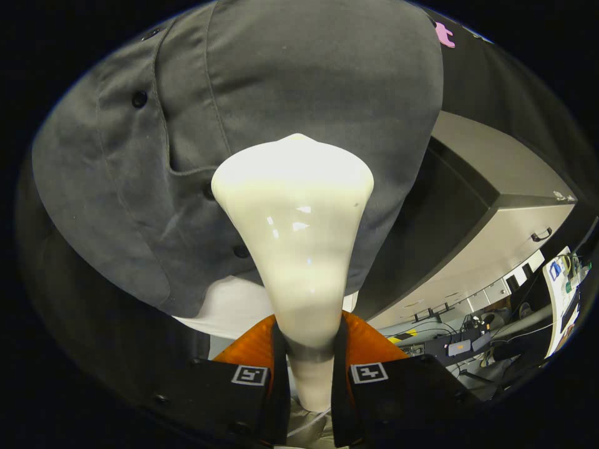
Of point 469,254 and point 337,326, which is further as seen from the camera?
point 469,254

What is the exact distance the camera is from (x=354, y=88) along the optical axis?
0.322 ft

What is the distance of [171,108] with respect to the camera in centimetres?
9.3

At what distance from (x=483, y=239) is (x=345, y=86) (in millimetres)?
181

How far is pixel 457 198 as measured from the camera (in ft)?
0.414

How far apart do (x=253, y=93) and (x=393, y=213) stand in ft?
0.517

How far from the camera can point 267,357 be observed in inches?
3.21

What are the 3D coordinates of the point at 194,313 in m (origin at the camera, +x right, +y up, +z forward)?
(-0.156, -0.147, 0.243)

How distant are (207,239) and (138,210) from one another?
7.3 cm

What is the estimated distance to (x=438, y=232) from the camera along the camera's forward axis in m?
0.154

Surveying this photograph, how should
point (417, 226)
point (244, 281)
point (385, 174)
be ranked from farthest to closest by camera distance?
1. point (244, 281)
2. point (417, 226)
3. point (385, 174)

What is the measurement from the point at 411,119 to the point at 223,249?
19.8 cm

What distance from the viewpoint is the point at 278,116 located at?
114 mm

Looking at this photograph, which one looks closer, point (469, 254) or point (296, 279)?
point (296, 279)

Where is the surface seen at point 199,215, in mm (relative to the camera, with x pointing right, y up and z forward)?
(-82, 9, 154)

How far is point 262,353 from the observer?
8.5 centimetres

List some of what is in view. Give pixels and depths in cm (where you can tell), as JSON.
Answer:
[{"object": "garment steamer", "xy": [296, 249], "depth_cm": 11.0}, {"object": "grey shirt", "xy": [255, 93], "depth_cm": 10.1}, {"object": "grey cabinet", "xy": [505, 249]}]

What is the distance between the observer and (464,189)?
0.116 meters
